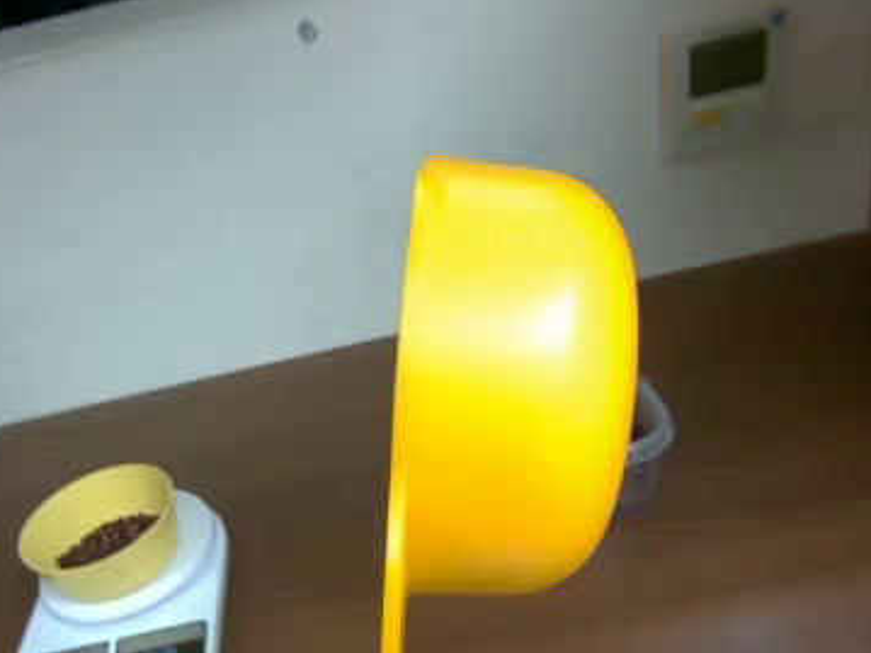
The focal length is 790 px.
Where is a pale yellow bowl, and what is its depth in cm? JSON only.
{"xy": [122, 491], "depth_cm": 64.6}
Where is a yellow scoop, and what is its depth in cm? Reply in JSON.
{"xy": [515, 392], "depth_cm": 9.5}
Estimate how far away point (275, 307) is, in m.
0.896
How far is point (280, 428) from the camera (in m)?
0.810
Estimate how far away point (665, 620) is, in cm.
51.7
